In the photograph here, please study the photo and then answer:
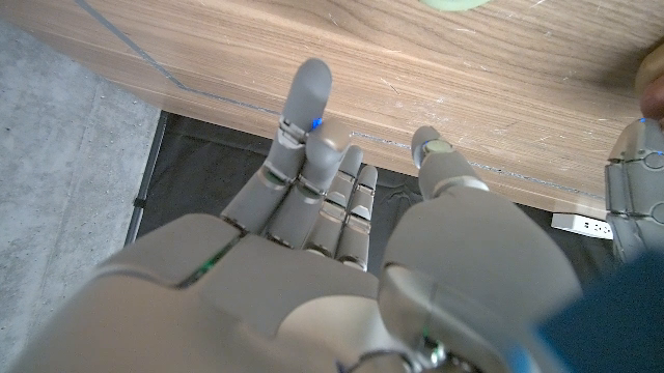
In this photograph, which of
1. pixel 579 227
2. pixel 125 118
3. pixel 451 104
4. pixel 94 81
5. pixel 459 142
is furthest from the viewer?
pixel 579 227

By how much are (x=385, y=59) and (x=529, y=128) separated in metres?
0.214

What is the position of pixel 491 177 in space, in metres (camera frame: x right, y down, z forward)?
(0.368, -0.038, 0.548)

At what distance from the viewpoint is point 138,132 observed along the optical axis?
66.6 cm

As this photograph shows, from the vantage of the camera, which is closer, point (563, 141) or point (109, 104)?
point (563, 141)

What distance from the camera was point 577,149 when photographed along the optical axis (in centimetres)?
32.0

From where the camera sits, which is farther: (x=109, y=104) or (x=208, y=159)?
(x=208, y=159)

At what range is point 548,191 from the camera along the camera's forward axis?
1.792 feet

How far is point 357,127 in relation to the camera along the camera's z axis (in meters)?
0.443

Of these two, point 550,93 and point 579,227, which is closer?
point 550,93

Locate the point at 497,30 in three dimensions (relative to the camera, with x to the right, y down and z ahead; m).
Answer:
(0.121, -0.114, 0.174)

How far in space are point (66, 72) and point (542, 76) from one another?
2.540 ft

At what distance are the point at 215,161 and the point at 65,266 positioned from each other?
1.338 feet

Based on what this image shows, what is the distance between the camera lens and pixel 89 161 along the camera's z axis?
0.551m

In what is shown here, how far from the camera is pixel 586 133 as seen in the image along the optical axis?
0.908 ft

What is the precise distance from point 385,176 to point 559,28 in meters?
0.573

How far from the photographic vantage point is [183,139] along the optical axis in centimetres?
72.2

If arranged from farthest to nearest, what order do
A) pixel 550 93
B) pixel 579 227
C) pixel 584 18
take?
pixel 579 227 > pixel 550 93 > pixel 584 18

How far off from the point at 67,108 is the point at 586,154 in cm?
93.1

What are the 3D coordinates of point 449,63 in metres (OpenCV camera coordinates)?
(0.108, -0.115, 0.219)

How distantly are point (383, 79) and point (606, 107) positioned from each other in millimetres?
217

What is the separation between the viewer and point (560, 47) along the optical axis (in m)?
0.175

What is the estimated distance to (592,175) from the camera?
15.45 inches
